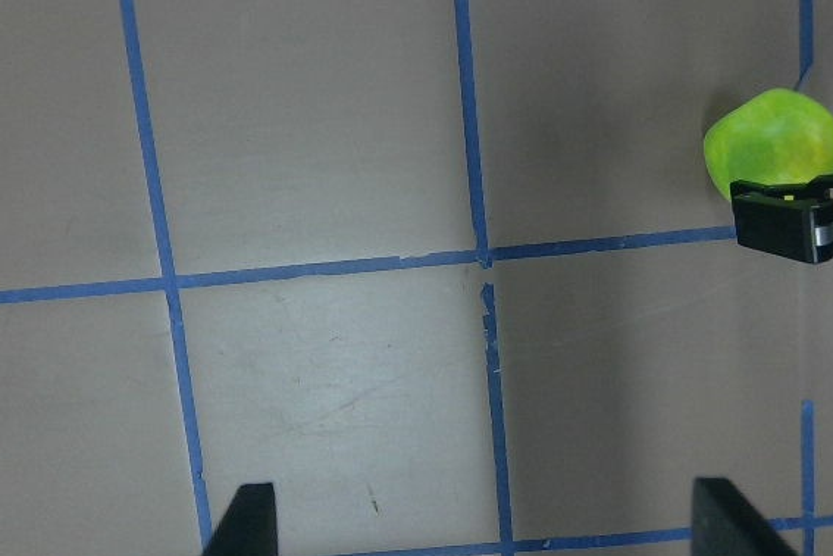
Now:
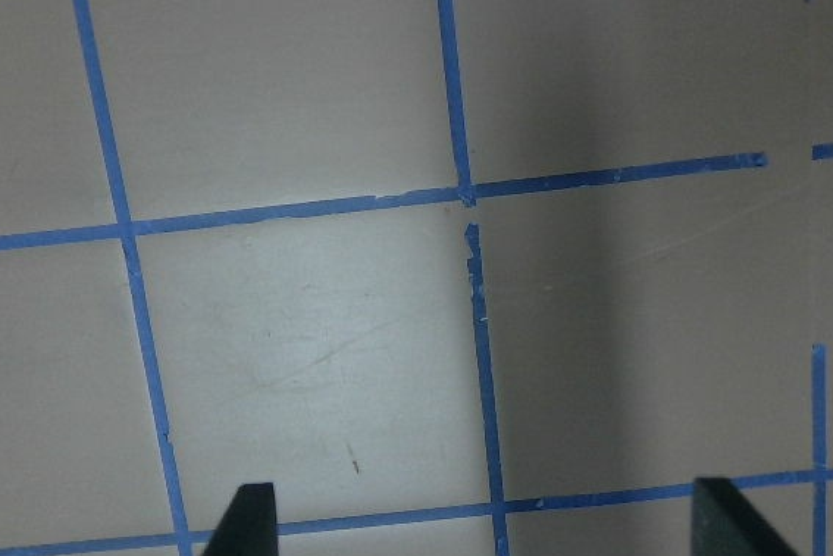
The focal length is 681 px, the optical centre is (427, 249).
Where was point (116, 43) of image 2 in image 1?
[168, 115]
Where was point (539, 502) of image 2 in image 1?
[546, 542]
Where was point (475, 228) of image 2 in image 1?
[490, 288]
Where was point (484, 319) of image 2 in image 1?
[497, 371]
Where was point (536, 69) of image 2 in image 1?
[549, 146]
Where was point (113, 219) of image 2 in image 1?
[159, 273]
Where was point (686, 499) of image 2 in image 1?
[686, 540]
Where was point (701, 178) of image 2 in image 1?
[699, 247]
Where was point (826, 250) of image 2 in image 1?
[814, 314]
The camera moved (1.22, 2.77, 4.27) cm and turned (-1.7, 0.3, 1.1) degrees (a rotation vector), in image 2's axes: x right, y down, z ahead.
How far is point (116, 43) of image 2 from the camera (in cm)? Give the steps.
In image 1: (168, 115)
Lens distortion: small
Corrected for the turn = (168, 115) rotated by (1.7, -0.3, -1.1) degrees = (160, 99)
Disparity in y = 99 - 43 = 56 px
Pixels from centre = 99 - 249 = -150 px
Depth = (focal length * move down - pixels from centre * move ahead) / disparity = (681 * 2.77 - (-150) * 4.27) / 56 = (1886.37 - (-640.5)) / 56 = 2526.87 / 56 = 45.1 cm
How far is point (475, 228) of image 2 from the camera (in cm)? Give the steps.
In image 1: (490, 288)
Lens distortion: small
Corrected for the turn = (490, 288) rotated by (1.7, -0.3, -1.1) degrees = (487, 267)
Disparity in y = 267 - 228 = 39 px
Pixels from centre = 267 - 249 = 18 px
Depth = (focal length * move down - pixels from centre * move ahead) / disparity = (681 * 2.77 - 18 * 4.27) / 39 = (1886.37 - 76.86) / 39 = 1809.51 / 39 = 46.4 cm
